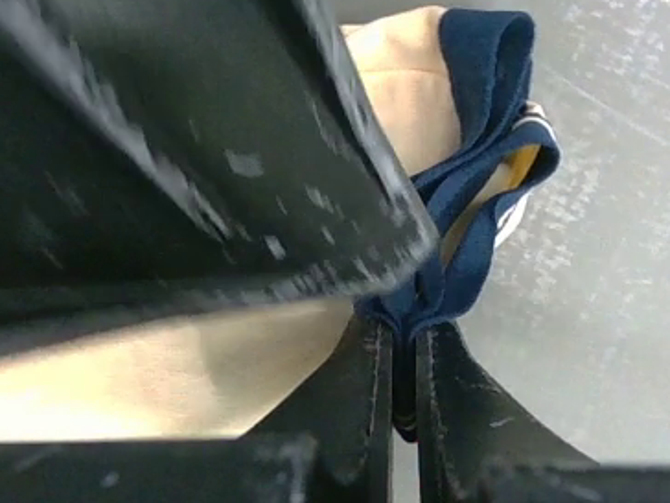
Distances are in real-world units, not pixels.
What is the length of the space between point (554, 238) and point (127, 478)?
0.130 metres

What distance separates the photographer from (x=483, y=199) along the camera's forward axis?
0.432 feet

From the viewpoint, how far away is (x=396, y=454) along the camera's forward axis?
0.084m

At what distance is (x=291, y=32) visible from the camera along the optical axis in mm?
77

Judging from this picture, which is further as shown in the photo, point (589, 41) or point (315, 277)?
point (589, 41)

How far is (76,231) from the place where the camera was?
0.249 ft

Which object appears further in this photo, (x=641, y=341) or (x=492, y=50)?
(x=641, y=341)

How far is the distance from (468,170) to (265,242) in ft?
0.170

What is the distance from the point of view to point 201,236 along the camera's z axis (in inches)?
3.30

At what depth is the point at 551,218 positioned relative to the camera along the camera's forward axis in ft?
0.491

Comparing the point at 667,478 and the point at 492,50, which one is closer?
the point at 667,478

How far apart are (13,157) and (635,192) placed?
122 mm

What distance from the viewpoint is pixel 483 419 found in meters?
0.084

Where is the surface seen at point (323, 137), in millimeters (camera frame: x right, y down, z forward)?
(-1, -14, 86)

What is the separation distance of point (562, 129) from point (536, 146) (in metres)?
0.018

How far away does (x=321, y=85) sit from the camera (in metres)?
0.082

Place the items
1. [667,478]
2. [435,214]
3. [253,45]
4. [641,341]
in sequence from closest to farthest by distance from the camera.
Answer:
[667,478] < [253,45] < [435,214] < [641,341]

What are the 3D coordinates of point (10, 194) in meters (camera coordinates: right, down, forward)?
(-0.031, -0.005, 0.071)

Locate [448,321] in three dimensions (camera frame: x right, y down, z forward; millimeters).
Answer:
(20, 12, 128)

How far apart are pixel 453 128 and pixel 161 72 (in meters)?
0.077

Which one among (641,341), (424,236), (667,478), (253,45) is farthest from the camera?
(641,341)

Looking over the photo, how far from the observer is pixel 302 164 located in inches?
3.42
